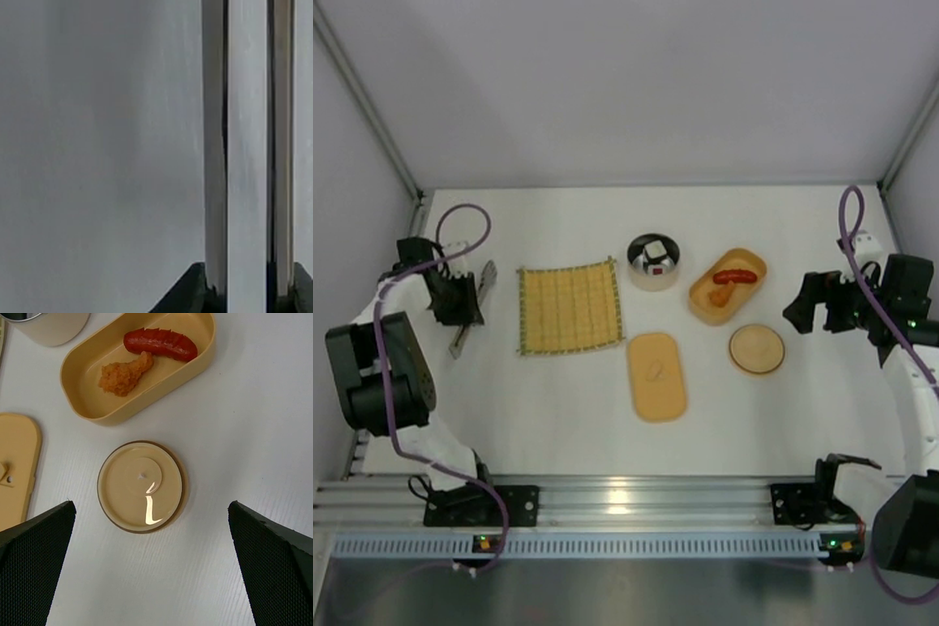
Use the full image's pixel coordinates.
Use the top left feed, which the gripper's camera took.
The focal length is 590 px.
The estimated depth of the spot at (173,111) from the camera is 0.16 m.
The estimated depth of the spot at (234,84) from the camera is 0.16 m.
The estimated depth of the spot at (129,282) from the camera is 0.18 m.
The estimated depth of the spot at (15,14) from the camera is 0.15 m.
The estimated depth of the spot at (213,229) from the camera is 0.17 m.
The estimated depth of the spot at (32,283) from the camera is 0.18 m.
